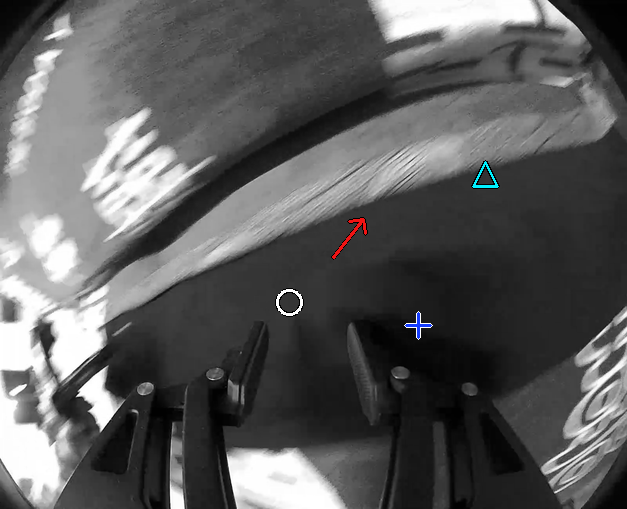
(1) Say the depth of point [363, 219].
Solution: 17.4cm
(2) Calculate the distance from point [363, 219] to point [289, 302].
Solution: 8.5cm
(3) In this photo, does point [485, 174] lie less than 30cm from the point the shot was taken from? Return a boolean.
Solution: true
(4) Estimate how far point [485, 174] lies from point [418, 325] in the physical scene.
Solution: 12.4cm
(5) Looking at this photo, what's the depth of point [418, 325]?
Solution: 14.1cm
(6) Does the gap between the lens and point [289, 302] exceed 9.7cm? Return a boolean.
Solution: true
